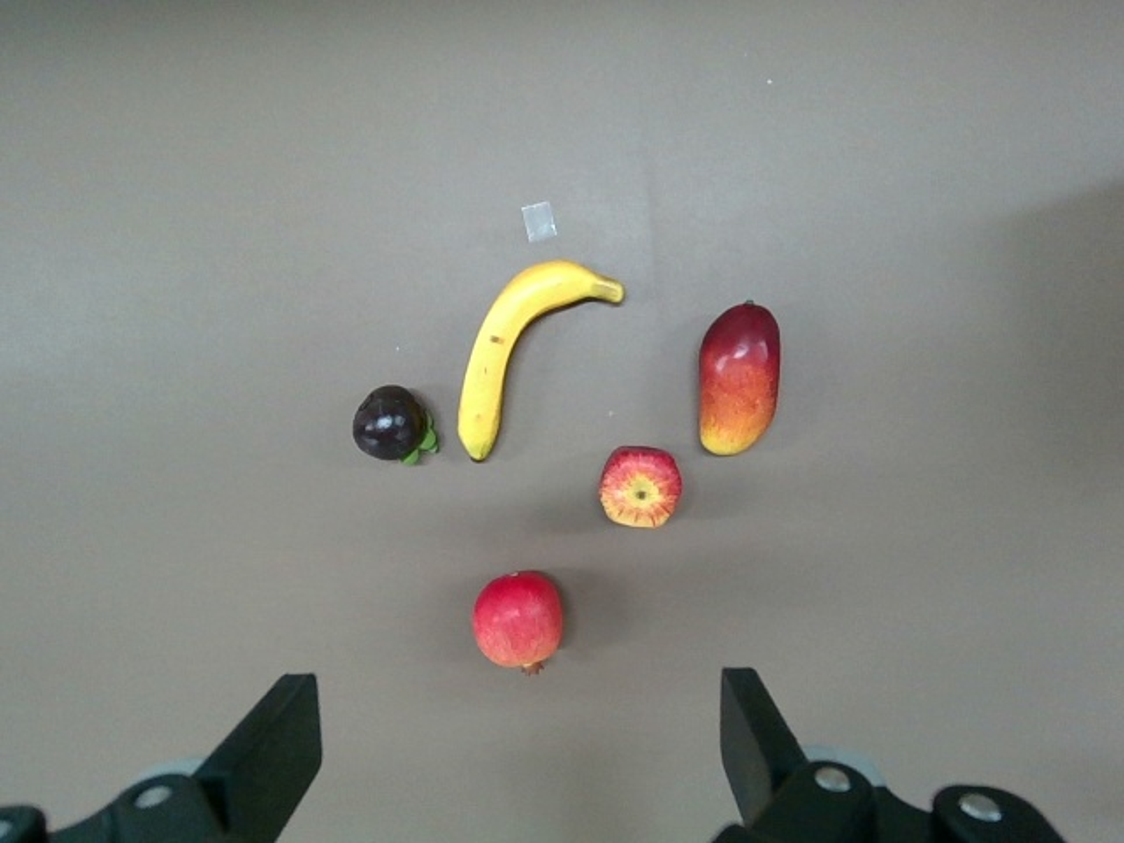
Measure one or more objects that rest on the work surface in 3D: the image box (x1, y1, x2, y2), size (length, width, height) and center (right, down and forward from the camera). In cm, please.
1. red mango: [699, 302, 782, 455], [11.6, 5.9, 5.8], [13.8, -3.3, 54.3] cm
2. yellow banana: [458, 260, 625, 462], [18.1, 7.3, 3.8], [-3.5, -6.0, 56.4] cm
3. red apple: [472, 571, 564, 674], [7.8, 6.8, 6.6], [-3.4, 16.4, 57.8] cm

